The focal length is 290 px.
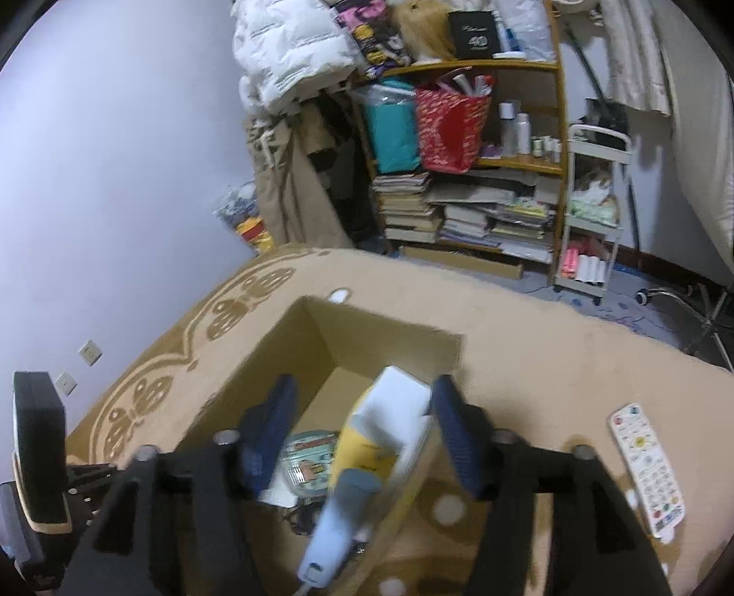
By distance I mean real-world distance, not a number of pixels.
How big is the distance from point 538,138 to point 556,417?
2.874 ft

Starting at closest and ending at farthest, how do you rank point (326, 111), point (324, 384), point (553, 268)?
point (324, 384) → point (553, 268) → point (326, 111)

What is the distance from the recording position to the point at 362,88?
758mm

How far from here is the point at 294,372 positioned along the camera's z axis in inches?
9.88

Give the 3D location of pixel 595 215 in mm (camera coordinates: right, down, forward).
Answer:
(665, -244, 628)

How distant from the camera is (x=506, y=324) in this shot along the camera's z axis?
31.3cm

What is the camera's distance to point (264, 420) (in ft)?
0.265

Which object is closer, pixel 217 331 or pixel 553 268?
pixel 217 331

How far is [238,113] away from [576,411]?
1.475m

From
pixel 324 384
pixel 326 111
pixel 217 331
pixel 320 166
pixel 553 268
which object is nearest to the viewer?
pixel 324 384

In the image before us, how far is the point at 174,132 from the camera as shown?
0.854 m

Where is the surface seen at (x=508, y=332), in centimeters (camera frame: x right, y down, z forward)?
(16.2, 3.8, 30.4)

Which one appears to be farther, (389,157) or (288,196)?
(288,196)

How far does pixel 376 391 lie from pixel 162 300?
120.2 cm

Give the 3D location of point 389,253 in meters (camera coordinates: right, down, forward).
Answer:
(0.096, -0.190, 1.219)

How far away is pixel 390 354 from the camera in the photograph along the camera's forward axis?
0.240 meters

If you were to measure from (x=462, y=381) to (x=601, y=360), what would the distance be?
16.9 centimetres

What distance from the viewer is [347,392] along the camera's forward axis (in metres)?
0.283

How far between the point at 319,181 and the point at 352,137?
0.811 ft

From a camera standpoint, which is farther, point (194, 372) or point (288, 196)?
point (288, 196)

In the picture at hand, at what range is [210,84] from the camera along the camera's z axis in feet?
2.866

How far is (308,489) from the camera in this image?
0.588 feet

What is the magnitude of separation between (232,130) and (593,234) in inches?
60.44
